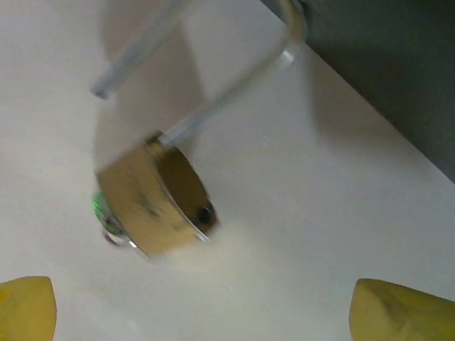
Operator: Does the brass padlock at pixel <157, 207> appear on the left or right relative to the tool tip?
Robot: left
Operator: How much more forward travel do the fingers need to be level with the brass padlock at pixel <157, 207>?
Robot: approx. 0.022 m
